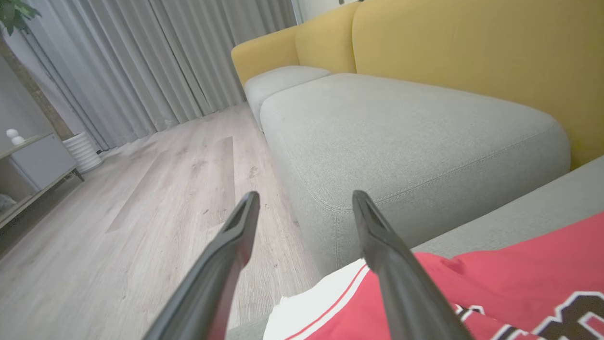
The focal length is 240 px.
In this picture, how far from the camera is the point at (63, 108)?
(1) 2667mm
(2) 3951mm
Answer: (1)
Say which is more distant from the camera: the point at (562, 208) or the point at (127, 181).
(1) the point at (562, 208)
(2) the point at (127, 181)
Answer: (2)
Farther one, the point at (552, 48) or the point at (544, 288)?
(1) the point at (552, 48)
(2) the point at (544, 288)
Answer: (1)
How far is the point at (127, 196) from me, looking through this camera?
(1) 4836mm
(2) 2255mm
(3) 1539mm
(4) 3302mm
Answer: (3)
Give me the depth of the point at (343, 154).
(1) 3978mm
(2) 1991mm
(3) 498mm
(4) 996mm
Answer: (3)
